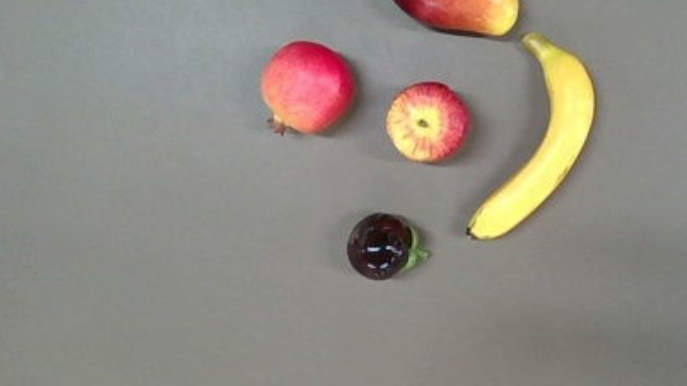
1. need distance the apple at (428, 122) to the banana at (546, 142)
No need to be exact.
11 cm
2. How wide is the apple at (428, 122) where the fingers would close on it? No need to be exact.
7 cm
